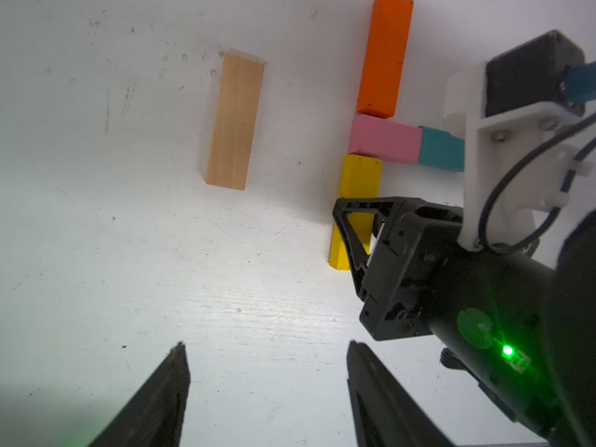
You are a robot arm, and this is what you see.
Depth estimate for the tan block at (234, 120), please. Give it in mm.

193 millimeters

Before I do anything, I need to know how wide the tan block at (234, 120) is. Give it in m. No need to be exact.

0.03 meters

